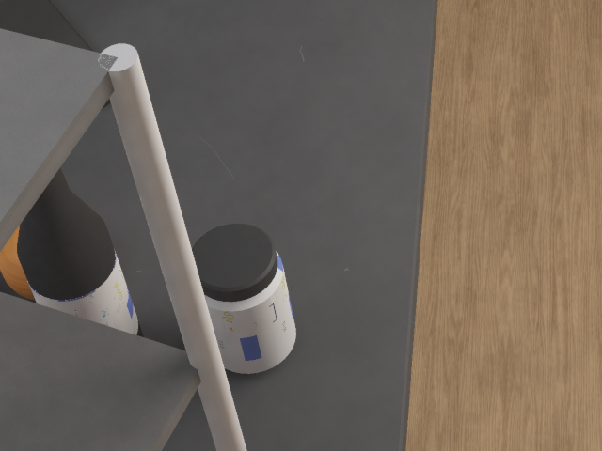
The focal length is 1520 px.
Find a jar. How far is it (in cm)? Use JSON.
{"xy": [245, 297], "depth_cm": 99.9}
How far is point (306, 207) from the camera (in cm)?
116.0
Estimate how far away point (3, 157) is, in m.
0.603
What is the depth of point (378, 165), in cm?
117.9
